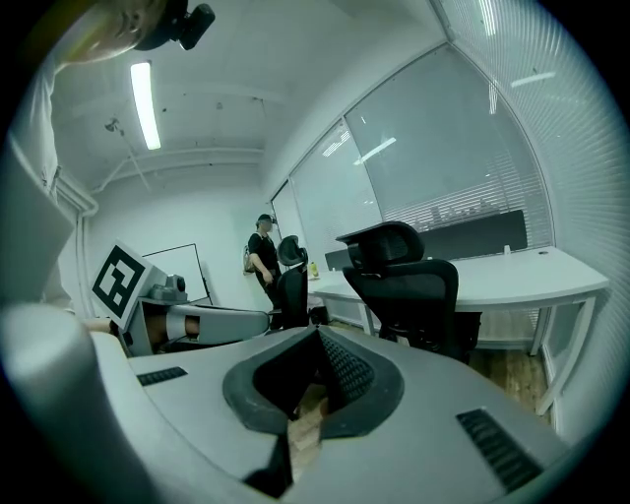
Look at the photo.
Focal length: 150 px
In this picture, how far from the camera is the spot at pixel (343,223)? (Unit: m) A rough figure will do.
Around 1.61 m

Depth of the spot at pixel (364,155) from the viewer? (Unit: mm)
Around 1208 mm

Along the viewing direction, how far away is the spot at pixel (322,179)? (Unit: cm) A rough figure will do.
Around 169 cm

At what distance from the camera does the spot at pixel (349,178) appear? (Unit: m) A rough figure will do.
Around 1.40 m

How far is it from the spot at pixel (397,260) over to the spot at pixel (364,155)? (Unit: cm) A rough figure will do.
Around 123 cm

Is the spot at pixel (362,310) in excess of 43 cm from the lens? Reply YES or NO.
YES

